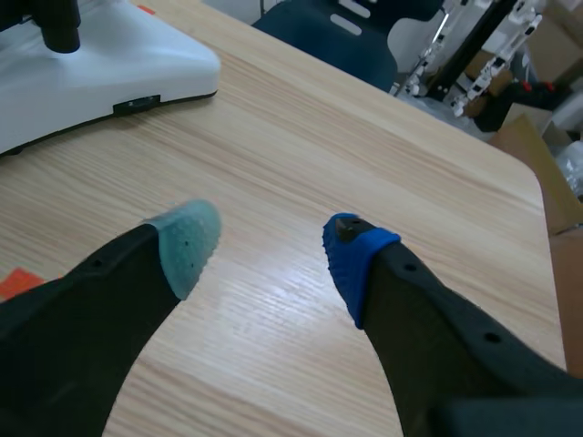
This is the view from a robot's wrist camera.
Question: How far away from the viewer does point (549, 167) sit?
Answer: 53.6 inches

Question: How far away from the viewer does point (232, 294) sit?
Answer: 10.4 inches

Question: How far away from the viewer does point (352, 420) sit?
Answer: 9.6 inches

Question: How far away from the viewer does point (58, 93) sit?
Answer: 9.9 inches

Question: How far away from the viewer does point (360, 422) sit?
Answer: 9.6 inches

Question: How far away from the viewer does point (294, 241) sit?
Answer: 12.0 inches

